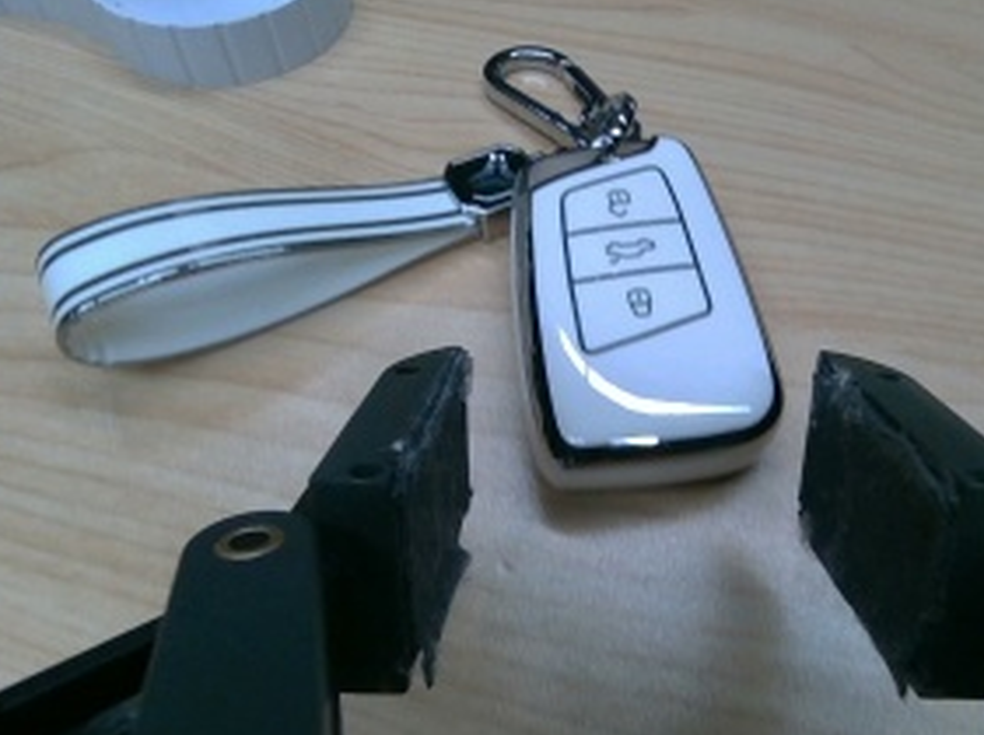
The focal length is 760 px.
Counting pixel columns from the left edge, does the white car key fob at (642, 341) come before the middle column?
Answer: no
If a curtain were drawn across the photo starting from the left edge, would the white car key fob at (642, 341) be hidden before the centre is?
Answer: no
